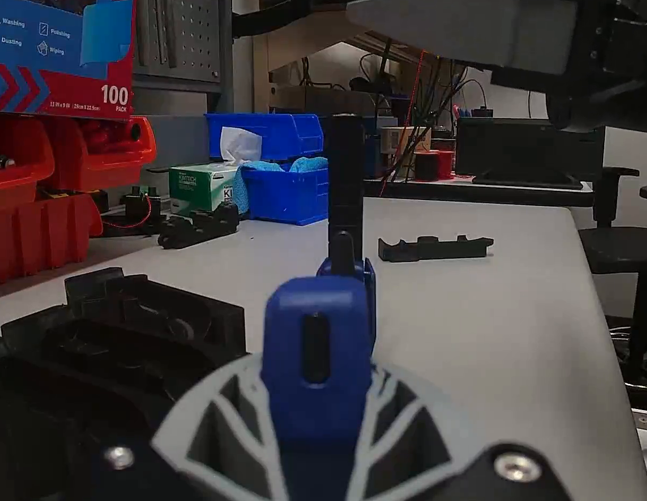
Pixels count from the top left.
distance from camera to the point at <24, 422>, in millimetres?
Somewhere near 165 millimetres.
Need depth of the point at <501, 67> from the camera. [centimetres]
Roughly 17.4 centimetres.
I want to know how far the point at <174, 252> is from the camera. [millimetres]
Its depth is about 585 millimetres.
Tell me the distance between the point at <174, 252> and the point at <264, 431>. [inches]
~20.3 inches
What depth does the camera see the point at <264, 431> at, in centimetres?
The camera is 9.5 centimetres from the point at <264, 431>.
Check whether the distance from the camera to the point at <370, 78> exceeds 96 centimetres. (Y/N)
Y
